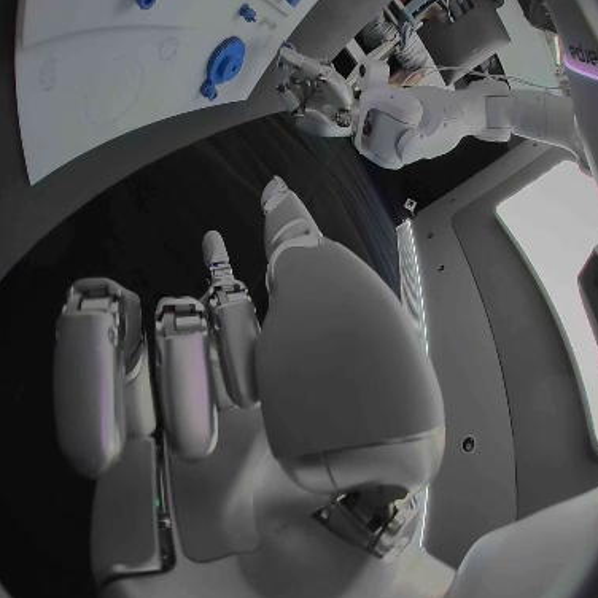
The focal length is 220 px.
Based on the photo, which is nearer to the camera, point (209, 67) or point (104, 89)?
point (104, 89)

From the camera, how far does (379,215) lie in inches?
91.84

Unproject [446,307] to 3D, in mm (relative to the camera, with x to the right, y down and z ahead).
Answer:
(1242, 79, 1594)

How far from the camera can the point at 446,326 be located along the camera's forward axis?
150.0 centimetres

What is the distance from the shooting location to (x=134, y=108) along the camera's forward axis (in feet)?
0.470

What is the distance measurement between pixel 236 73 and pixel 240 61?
0.68 inches

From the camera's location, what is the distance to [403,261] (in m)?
2.335

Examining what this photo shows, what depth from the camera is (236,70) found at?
0.211m

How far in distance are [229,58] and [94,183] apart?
0.213 meters

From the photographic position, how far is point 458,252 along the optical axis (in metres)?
1.801

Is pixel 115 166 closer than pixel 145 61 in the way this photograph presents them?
No

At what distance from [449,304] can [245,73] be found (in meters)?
1.916

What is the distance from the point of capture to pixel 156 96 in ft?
0.517

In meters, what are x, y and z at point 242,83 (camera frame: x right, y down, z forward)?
(-0.092, -0.303, 0.290)

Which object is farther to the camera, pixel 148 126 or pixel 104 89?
pixel 148 126

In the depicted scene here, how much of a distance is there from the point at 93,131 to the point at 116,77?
50mm

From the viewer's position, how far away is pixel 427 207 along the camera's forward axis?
254.3cm

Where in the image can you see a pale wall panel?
[571, 279]
